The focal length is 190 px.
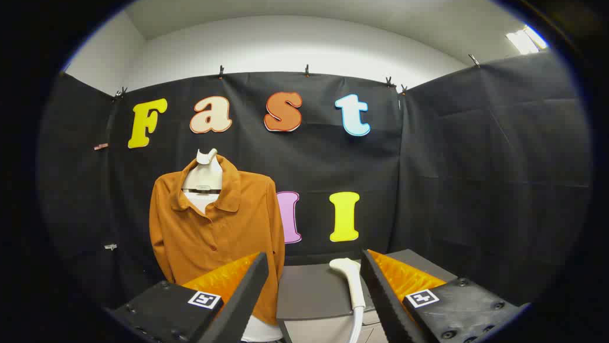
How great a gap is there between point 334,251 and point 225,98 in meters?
1.15

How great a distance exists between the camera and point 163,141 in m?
0.83

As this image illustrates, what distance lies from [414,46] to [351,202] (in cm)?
177.3

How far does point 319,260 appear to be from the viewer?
0.95 metres

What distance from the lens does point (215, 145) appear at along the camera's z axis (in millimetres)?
896

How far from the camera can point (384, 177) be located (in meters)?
1.06

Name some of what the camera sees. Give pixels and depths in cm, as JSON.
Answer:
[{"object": "shirt", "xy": [212, 231], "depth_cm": 48.3}, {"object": "steamer", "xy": [352, 283], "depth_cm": 43.1}, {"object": "grey cabinet", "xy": [312, 295], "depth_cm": 43.7}, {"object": "mannequin", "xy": [204, 175], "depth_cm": 51.9}]

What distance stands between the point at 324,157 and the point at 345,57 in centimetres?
84.4

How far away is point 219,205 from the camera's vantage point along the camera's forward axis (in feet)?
1.59

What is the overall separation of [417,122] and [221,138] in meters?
1.11

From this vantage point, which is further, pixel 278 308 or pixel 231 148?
pixel 231 148

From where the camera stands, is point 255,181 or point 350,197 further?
point 350,197

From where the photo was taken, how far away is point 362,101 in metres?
1.05

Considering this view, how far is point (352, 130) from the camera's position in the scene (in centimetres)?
101.2

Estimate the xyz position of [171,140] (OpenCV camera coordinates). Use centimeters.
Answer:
(-71.7, -19.2, 83.9)

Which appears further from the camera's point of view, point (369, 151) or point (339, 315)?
point (369, 151)

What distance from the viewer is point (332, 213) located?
0.99 meters

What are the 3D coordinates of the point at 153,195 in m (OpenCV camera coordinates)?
(-0.490, 0.085, 0.472)
